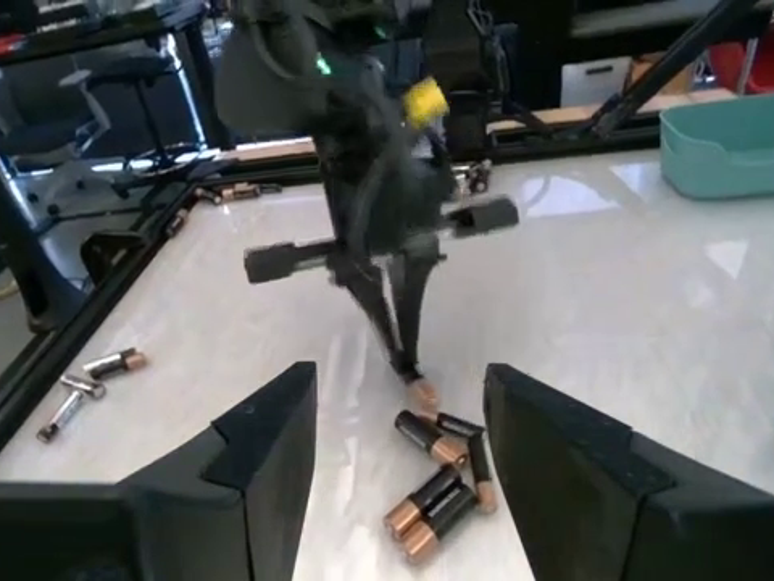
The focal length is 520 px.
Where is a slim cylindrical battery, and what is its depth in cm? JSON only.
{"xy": [418, 430], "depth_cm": 31.9}
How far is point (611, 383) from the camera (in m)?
0.335
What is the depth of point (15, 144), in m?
3.221
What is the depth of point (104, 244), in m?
0.589
